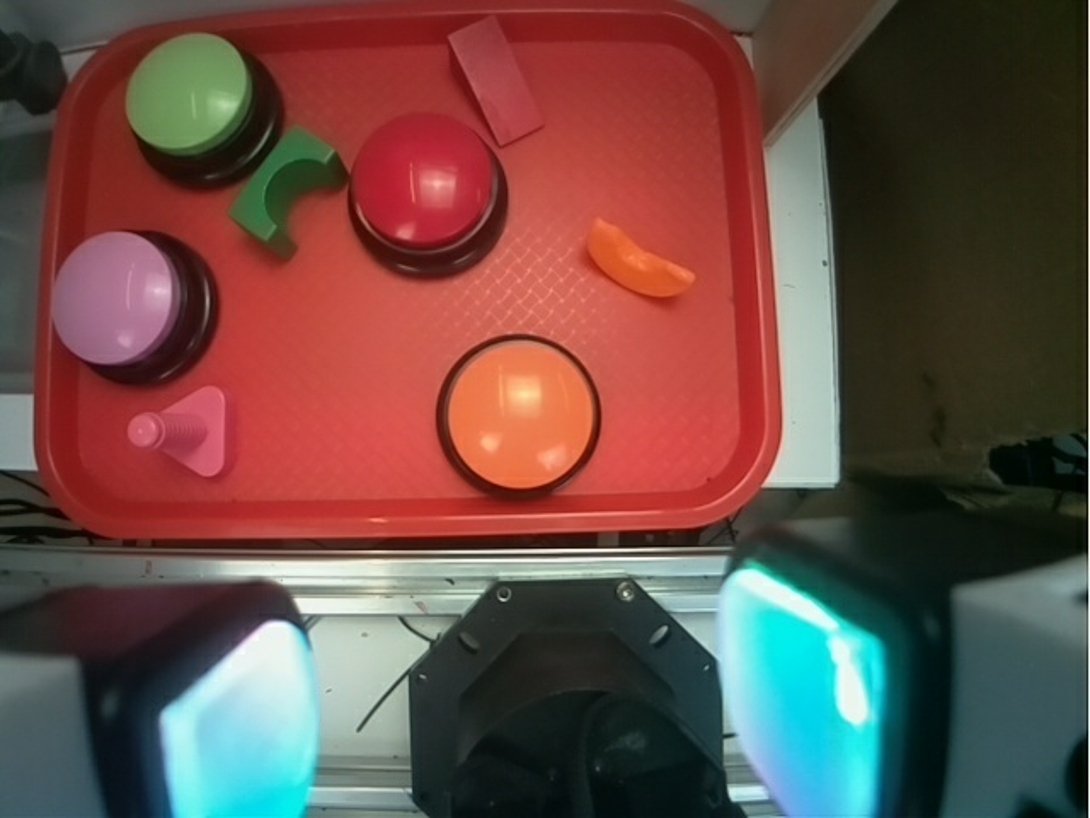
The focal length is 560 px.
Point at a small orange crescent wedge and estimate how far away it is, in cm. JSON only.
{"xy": [641, 261], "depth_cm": 30.0}
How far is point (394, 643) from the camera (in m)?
0.31
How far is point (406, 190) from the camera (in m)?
0.29
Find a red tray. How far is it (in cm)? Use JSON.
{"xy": [682, 426], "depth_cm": 31.7}
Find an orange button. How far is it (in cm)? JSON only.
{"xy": [520, 413], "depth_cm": 28.0}
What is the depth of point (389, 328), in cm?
31.6
